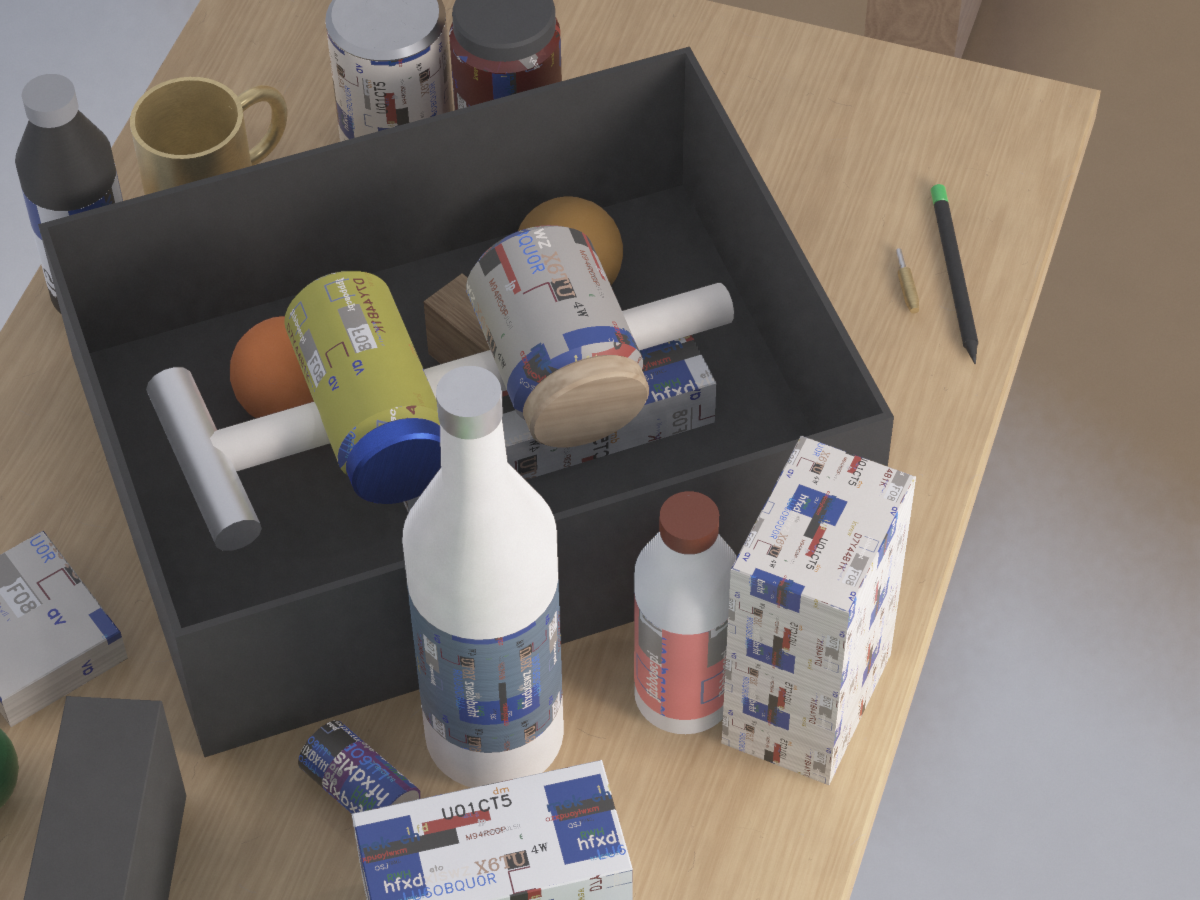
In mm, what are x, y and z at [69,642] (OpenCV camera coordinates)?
(-291, 106, 1500)

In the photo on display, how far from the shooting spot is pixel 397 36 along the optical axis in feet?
5.46

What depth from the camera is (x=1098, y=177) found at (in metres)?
2.99

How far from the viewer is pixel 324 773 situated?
1.45 metres

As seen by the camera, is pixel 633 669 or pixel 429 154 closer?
pixel 633 669

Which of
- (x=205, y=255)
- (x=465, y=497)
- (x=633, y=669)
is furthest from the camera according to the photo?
(x=205, y=255)

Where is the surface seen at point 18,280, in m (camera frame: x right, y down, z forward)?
(-0.619, -0.180, 2.911)

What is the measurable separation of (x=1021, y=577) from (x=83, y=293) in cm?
129.7

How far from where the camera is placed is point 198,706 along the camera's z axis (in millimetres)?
1448

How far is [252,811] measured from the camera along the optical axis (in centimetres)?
146.9

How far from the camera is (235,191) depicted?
5.225ft

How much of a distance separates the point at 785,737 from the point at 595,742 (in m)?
0.11

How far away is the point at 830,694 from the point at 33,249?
1.73 m

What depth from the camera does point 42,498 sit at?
1.59 m

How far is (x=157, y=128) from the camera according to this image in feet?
5.56

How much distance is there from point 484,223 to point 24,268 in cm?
134.4

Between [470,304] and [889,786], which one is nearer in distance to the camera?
[470,304]
